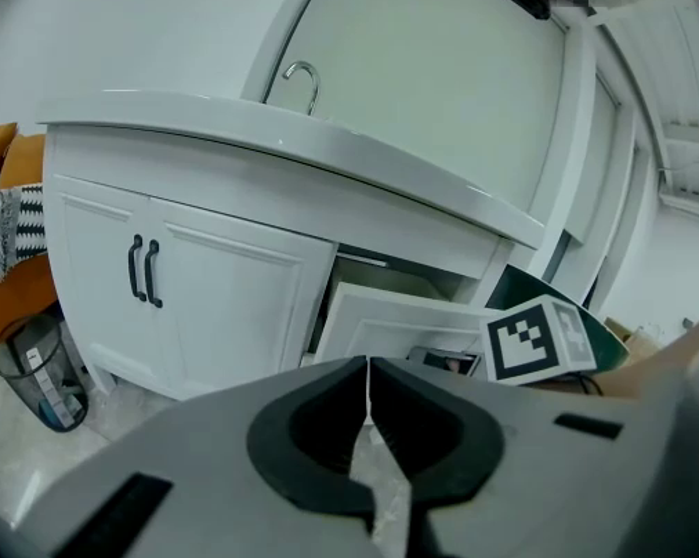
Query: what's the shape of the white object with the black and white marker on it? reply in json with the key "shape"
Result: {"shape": "cube"}
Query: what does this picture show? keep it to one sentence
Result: a black gripper in front of a white kitchen-style cabinet with dark handles, a curved metal faucet on top, a part of it pulled open, and a white cube with a black and white marker on the right.
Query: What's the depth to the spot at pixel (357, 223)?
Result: 288 mm
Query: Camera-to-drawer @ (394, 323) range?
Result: 246 mm
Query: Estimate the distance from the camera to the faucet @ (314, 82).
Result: 450 mm
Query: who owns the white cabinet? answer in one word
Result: unknown
